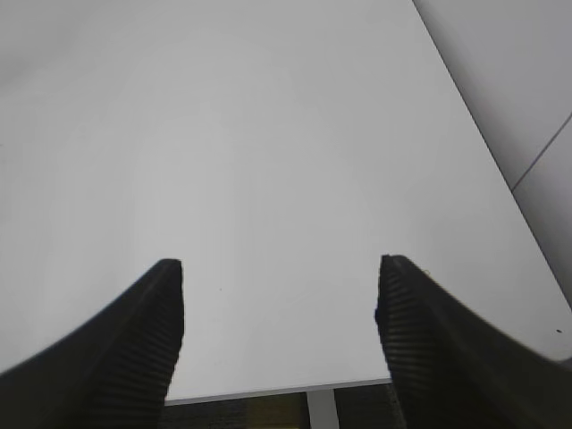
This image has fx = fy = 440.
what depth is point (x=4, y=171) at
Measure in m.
0.440

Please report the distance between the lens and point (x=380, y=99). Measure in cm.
53.5

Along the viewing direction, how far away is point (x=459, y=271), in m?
0.397

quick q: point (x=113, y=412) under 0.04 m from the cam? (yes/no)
no

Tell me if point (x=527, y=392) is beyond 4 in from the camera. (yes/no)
no

